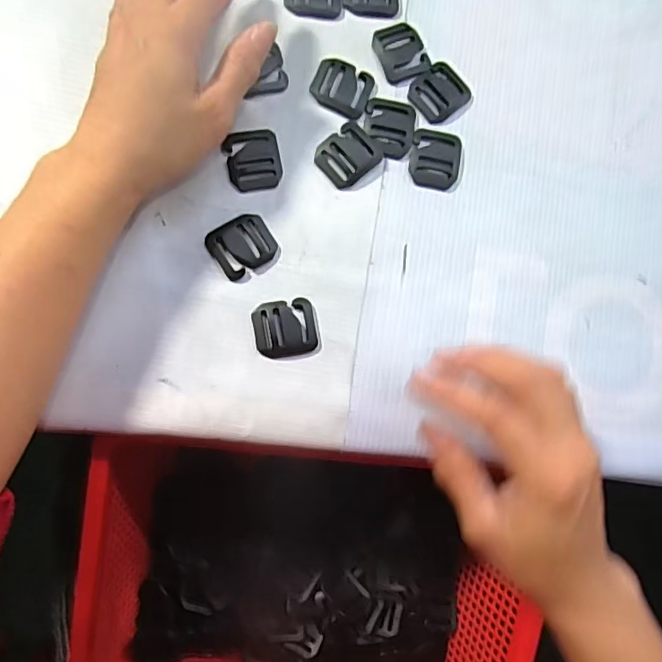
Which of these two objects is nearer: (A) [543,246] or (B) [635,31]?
(A) [543,246]

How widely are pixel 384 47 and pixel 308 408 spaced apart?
22.6 cm

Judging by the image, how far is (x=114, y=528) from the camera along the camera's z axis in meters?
0.322

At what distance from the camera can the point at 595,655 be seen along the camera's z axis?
244mm

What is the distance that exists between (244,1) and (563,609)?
1.243ft

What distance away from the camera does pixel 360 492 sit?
1.366ft

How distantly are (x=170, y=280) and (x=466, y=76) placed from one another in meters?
0.224

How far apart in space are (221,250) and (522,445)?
0.187 m

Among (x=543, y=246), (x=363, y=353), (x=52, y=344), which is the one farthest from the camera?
(x=543, y=246)

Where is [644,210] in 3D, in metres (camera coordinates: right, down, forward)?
(0.198, -0.075, 0.346)

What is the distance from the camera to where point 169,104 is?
0.252 metres

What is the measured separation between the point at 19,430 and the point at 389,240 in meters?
0.222

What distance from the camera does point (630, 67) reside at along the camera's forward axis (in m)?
0.363

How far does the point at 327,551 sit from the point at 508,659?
146 mm

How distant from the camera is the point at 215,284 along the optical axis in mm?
291

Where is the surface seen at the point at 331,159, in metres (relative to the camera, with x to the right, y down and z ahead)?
(0.000, -0.100, 0.314)

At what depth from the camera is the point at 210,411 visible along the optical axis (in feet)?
0.914

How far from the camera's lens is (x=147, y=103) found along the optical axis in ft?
0.816

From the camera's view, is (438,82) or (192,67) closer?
(192,67)

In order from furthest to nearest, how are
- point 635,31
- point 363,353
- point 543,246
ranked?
1. point 635,31
2. point 543,246
3. point 363,353

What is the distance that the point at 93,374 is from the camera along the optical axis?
27.2 cm

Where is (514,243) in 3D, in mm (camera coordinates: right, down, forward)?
(112, -53, 329)
